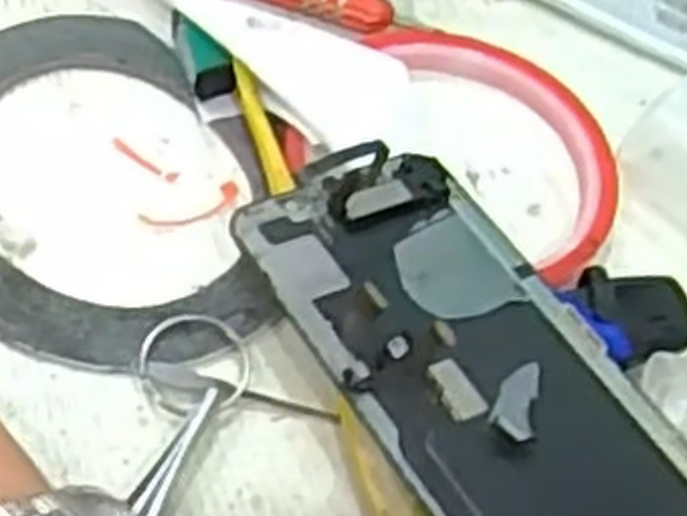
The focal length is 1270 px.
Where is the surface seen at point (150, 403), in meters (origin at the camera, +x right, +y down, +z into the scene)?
(-0.049, 0.037, 0.321)

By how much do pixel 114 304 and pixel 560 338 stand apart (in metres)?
0.113

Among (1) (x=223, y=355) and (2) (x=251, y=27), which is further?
(2) (x=251, y=27)

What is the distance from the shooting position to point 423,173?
0.353 meters

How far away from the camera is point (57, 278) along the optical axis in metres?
0.334

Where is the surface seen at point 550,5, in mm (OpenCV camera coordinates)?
(63, -80, 420)

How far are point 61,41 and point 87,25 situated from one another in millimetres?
10

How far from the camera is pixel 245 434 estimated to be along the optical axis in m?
0.322

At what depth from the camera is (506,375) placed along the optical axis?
32.0cm

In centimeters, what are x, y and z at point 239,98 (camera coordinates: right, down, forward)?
(-3.0, -4.6, 36.7)

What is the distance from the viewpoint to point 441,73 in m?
0.396

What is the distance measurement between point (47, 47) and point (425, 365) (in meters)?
0.151

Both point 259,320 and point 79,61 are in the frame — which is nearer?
point 259,320

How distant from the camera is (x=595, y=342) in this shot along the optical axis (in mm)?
335

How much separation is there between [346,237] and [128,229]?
6.0 centimetres

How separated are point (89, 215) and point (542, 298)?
121 millimetres

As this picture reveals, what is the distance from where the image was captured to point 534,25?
41.9 centimetres

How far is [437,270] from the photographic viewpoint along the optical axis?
337 mm

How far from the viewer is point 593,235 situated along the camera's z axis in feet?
1.187

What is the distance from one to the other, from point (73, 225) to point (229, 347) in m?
0.057
